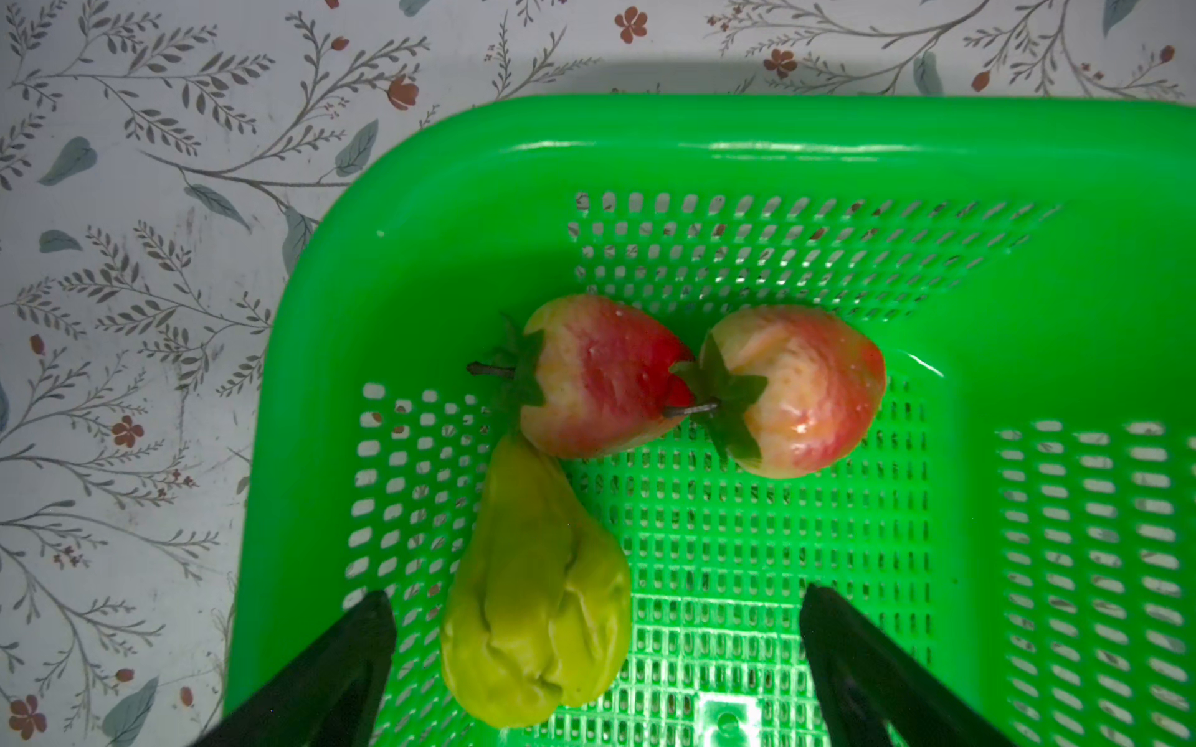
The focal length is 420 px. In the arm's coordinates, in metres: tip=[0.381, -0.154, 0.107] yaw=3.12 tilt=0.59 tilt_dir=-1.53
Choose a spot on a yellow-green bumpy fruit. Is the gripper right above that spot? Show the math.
Yellow-green bumpy fruit: pixel (537, 601)
Spot straight below the gripper: (600, 552)
Offset right in the picture ≈ -0.019 m
Offset up in the picture ≈ -0.009 m
Picture right, in the arm's axes = (cos(yaw), sin(yaw)) = (cos(3.12), sin(3.12)) = (-1.000, 0.022)
Picture up, in the arm's axes = (-sin(yaw), cos(yaw)) = (-0.022, -1.000)
Move = offset right × picture right + offset up × picture up = -0.019 × (-1.000, 0.022) + (-0.009) × (-0.022, -1.000) = (0.019, 0.009) m
Goal = tip + move = (0.381, -0.154) + (0.019, 0.009) = (0.400, -0.145) m
Distance to move = √(0.019² + 0.009²) = 0.021 m
Lined up (within 0.02 m)? 0.021 ≥ 0.02, so no
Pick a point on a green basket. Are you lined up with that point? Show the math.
Green basket: pixel (453, 193)
Spot straight below the gripper: (600, 552)
Offset right in the picture ≈ -0.035 m
Offset up in the picture ≈ 0.094 m
Picture right, in the arm's axes = (cos(yaw), sin(yaw)) = (cos(3.12), sin(3.12)) = (-1.000, 0.022)
Picture up, in the arm's axes = (-sin(yaw), cos(yaw)) = (-0.022, -1.000)
Move = offset right × picture right + offset up × picture up = -0.035 × (-1.000, 0.022) + 0.094 × (-0.022, -1.000) = (0.033, -0.095) m
Goal = tip + move = (0.381, -0.154) + (0.033, -0.095) = (0.414, -0.249) m
Distance to move = √(0.033² + (-0.095)²) = 0.101 m
Lined up (within 0.02 m)? 0.101 ≥ 0.02, so no
